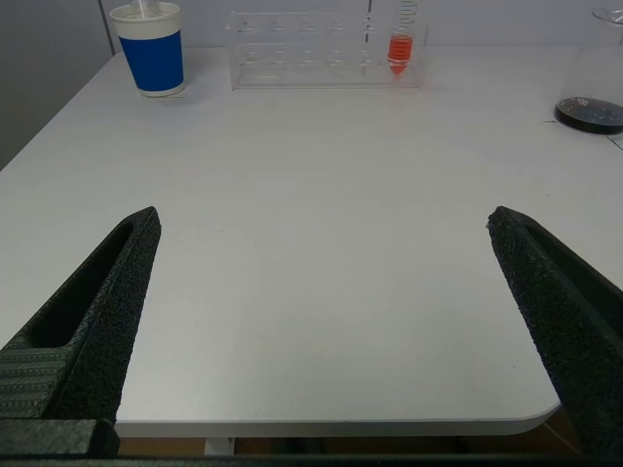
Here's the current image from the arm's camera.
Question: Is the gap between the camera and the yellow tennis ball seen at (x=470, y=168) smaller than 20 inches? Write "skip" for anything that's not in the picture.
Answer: skip

Question: How far away does the worktop seen at (x=297, y=259) sit from the point where this was shot in inches? Write "skip" for anything that's not in the picture.
Answer: 11.7 inches.

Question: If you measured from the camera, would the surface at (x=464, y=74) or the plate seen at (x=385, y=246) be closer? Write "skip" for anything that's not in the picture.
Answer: skip

